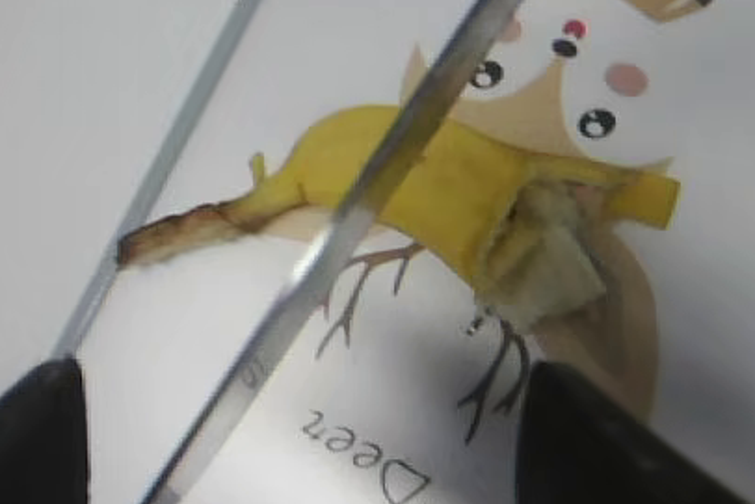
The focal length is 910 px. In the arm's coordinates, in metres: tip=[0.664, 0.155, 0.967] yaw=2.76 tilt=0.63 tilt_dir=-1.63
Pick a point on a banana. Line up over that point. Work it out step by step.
Banana: at (504, 211)
Spot straight below the gripper: (420, 421)
Error right in the image ≈ 0.029 m
Error up in the image ≈ 0.061 m
Image right, in the arm's axes = (cos(yaw), sin(yaw)) = (cos(2.76), sin(2.76)) = (-0.928, 0.372)
Image up, in the arm's axes = (-sin(yaw), cos(yaw)) = (-0.372, -0.928)
Move = error right × image right + error up × image up = 0.029 × (-0.928, 0.372) + 0.061 × (-0.372, -0.928) = (-0.050, -0.046) m
Goal = tip + move = (0.664, 0.155) + (-0.050, -0.046) = (0.614, 0.109) m
Distance to move = √((-0.050)² + (-0.046)²) = 0.068 m
Lined up to begin with (within 0.02 m)? 0.068 ≥ 0.02, so no
